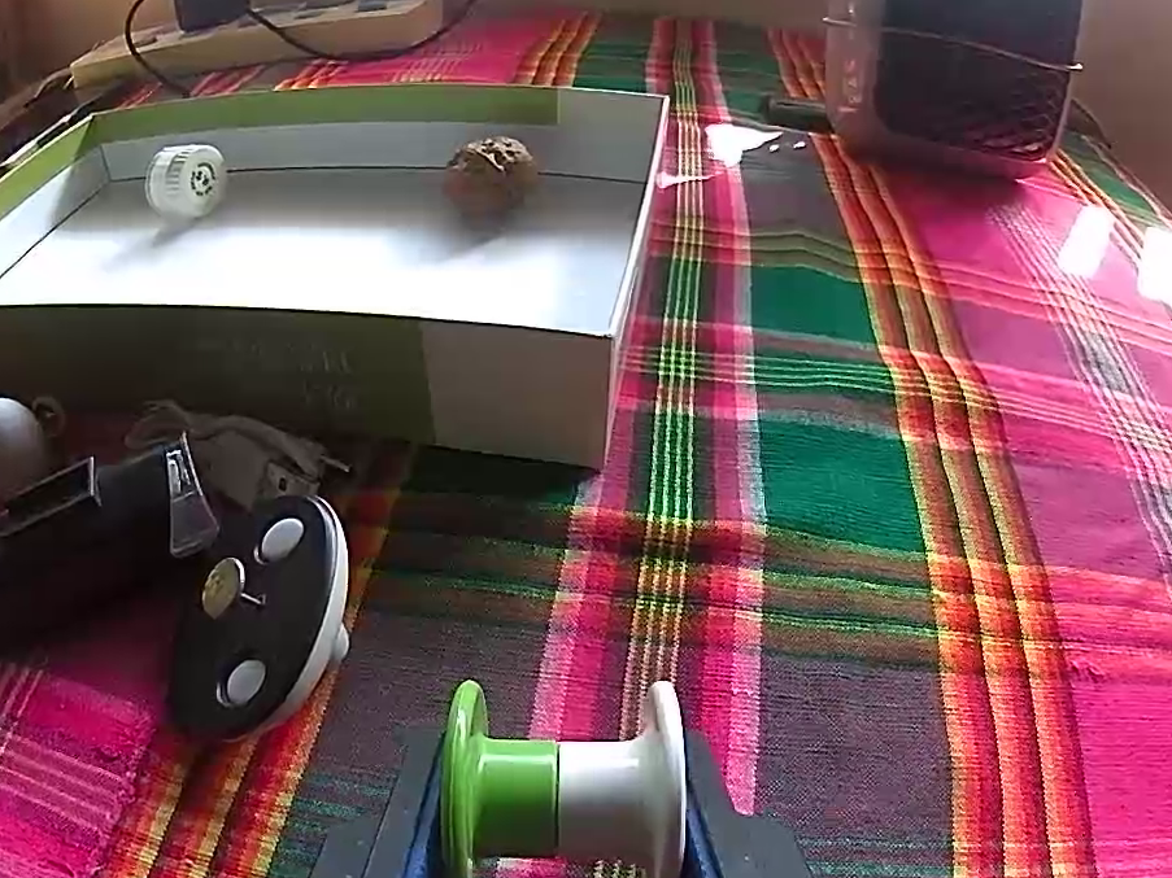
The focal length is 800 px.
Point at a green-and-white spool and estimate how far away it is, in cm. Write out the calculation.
Position in the image: (588, 800)
Opposite edges: (441, 794), (684, 796)
Apparent size = √((684 - 441)² + (796 - 794)²) = 243 px
Actual size ≈ 3.1 cm
Depth = focal length × actual size / apparent size = 800 × 3.1 / 243 = 10.2 cm
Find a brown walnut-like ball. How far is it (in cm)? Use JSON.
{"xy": [493, 174], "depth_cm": 22.3}
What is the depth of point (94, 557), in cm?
13.8
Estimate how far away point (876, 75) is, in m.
0.257
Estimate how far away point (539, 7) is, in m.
0.464
